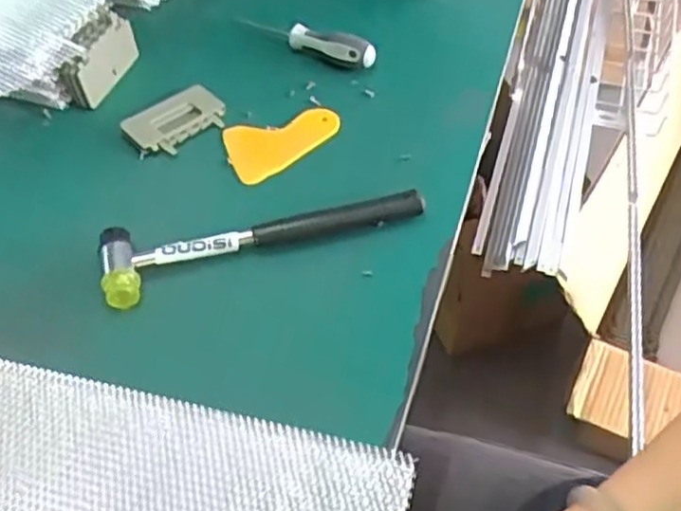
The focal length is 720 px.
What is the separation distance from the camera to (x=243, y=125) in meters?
0.618

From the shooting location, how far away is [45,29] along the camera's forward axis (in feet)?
1.975

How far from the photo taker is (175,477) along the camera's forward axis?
42.7 centimetres

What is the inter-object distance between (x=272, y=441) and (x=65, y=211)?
30.2cm

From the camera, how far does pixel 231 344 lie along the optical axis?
1.876 feet

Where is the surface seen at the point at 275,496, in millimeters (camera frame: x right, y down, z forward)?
(-38, 141, 421)

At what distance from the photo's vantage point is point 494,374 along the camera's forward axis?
4.293 ft

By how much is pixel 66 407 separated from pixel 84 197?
222mm

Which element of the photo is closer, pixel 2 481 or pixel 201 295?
pixel 2 481

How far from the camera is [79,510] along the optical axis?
41.7 centimetres

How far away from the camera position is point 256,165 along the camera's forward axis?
626 millimetres

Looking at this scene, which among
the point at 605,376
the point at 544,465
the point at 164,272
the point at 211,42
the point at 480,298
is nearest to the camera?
the point at 164,272

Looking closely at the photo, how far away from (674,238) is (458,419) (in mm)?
491

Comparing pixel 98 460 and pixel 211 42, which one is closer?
pixel 98 460

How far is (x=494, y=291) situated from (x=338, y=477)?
33.60 inches

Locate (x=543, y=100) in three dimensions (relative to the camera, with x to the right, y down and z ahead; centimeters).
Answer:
(28.2, -21.5, 99.2)

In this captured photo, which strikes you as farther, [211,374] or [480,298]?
[480,298]

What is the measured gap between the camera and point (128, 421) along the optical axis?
0.441 m

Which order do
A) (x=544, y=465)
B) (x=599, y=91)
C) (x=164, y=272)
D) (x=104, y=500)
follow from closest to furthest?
(x=104, y=500) < (x=164, y=272) < (x=544, y=465) < (x=599, y=91)

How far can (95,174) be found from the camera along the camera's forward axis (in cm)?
61.1

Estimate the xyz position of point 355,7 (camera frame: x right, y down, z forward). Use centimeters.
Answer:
(1.6, -26.7, 77.0)

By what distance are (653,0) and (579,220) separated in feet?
1.378

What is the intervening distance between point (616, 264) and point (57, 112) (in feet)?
2.483
